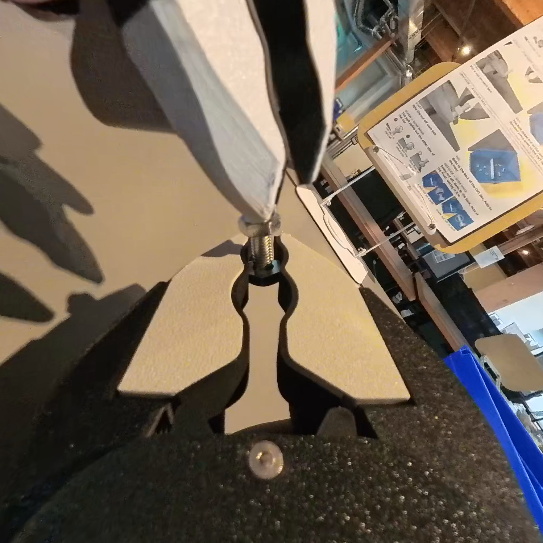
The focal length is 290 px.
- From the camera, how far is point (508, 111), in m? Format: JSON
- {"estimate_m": 0.552}
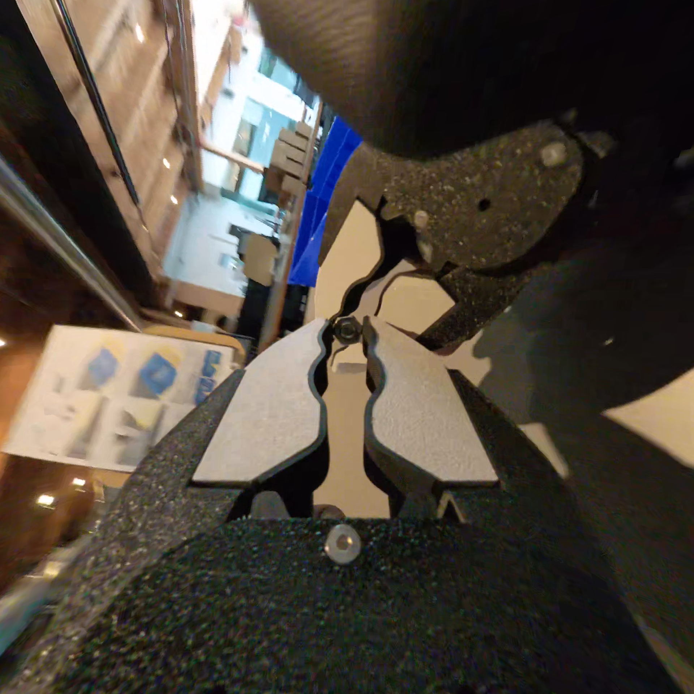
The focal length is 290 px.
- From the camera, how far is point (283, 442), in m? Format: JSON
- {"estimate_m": 0.072}
